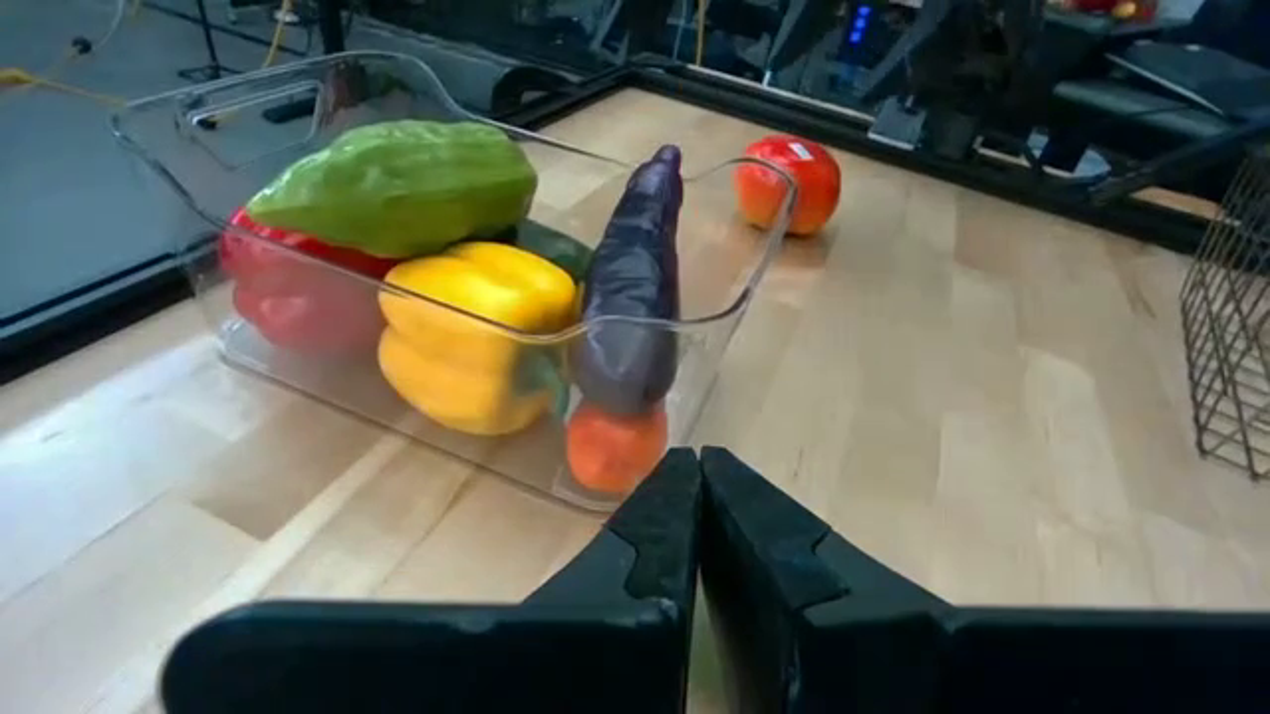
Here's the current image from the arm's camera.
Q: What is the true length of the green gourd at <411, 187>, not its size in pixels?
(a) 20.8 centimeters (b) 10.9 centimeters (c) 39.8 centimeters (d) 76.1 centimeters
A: b
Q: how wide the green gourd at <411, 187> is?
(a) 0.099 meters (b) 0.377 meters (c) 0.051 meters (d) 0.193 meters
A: c
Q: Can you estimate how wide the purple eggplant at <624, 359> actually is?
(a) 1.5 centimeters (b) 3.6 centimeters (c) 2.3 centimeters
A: b
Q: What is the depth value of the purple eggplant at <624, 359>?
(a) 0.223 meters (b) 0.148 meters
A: a
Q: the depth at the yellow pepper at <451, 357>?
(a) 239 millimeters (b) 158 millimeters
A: a
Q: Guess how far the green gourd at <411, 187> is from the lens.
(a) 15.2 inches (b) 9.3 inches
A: b
